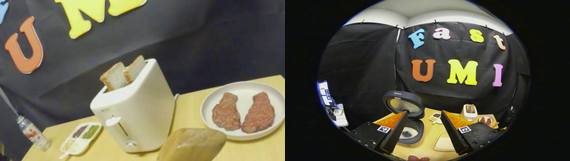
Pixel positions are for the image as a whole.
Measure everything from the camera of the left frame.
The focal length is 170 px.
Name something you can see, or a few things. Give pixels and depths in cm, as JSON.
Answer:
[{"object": "plate", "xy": [244, 108], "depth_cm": 33.8}, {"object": "white toaster", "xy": [135, 108], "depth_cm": 32.2}]

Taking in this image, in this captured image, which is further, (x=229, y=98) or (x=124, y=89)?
(x=229, y=98)

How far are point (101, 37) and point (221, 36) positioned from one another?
0.451 metres

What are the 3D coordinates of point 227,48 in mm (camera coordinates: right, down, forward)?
(296, -147, 554)

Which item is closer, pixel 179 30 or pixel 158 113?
pixel 158 113

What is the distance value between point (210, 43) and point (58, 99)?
77.6 cm

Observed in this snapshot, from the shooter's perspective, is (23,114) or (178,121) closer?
(178,121)

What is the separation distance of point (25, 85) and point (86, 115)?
1.523 ft

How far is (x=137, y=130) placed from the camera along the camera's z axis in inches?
13.32

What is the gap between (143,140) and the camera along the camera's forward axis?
13.70 inches

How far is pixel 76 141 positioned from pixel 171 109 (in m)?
0.363

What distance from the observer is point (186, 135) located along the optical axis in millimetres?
84

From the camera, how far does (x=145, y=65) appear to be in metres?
0.459

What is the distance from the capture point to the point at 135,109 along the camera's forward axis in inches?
12.74

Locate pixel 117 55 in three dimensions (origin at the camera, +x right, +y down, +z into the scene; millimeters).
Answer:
(-98, -115, 670)

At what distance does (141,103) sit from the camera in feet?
1.080

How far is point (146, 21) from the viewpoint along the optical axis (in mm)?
595

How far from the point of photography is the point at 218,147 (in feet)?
0.248
